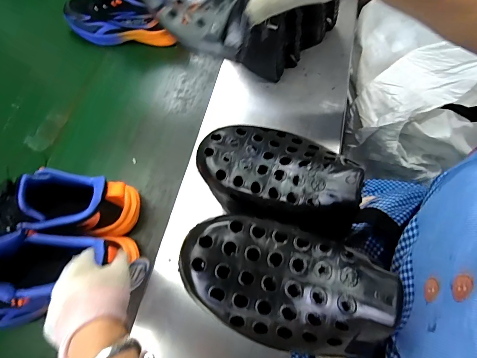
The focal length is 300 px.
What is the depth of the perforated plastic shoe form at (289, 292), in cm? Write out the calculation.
Opposite edges: (179, 251), (397, 324)
Real size: about 15.1 cm
Size in pixels = sqrt((397 - 179)^2 + (324 - 251)^2) = 230 px
Depth = focal length * real size / size in pixels = 300 * 15.1 / 230 = 19.7 cm
